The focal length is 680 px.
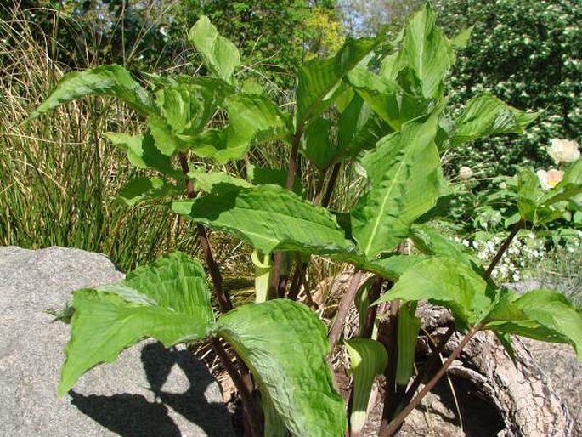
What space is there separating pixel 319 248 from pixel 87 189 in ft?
5.30

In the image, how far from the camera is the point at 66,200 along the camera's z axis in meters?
2.53

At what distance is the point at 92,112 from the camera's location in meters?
2.71

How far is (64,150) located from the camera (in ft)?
8.98

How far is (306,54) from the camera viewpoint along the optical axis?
8.74 meters

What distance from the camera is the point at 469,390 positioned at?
2.19m

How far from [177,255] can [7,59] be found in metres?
3.44

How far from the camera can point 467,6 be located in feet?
29.8

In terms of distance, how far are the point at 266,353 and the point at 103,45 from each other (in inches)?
164

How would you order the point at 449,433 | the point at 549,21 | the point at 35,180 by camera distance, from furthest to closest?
the point at 549,21, the point at 35,180, the point at 449,433

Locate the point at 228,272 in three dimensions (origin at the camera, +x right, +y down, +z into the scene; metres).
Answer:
(-0.29, 0.25, 3.21)

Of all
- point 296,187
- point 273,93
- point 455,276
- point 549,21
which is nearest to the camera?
point 455,276

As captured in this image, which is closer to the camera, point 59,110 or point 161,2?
point 59,110

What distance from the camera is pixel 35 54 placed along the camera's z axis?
3.40m

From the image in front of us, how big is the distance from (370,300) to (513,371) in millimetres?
700

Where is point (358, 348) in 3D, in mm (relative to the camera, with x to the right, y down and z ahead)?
(138, 267, 1411)

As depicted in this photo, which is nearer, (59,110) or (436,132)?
(436,132)

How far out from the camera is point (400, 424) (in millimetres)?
1471

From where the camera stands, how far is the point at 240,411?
2.31 m

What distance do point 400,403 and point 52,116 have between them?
2.05 m

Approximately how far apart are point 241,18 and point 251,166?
7388 mm

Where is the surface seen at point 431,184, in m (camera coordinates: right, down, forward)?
(0.26, -0.06, 1.26)

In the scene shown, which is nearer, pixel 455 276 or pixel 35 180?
pixel 455 276
